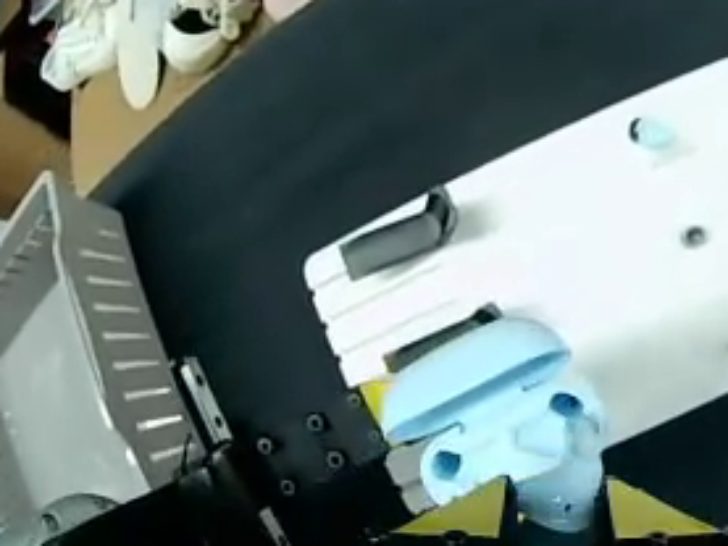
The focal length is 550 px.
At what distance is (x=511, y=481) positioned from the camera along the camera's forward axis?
10.8 centimetres

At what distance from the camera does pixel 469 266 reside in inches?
11.11

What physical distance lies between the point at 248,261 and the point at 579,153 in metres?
0.212

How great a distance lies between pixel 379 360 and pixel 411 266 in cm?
5.5

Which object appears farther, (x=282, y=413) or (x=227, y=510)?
(x=282, y=413)

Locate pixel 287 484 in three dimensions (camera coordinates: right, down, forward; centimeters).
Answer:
(-5.6, 13.3, 34.0)

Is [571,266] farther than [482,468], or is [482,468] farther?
[571,266]

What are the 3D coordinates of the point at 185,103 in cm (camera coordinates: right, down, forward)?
(-14.2, -12.2, 39.1)

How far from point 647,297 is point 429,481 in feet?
0.565

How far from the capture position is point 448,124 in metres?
0.299

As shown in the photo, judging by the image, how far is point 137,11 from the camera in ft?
2.388

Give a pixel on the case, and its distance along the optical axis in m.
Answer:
(477,387), 0.121 m

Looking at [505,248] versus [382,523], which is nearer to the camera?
[505,248]

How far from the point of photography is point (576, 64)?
0.269 m

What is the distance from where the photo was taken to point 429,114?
0.304 m

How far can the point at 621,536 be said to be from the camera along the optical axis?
8.0cm

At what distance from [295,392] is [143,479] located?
0.111 meters

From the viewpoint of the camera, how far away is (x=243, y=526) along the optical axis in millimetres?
168
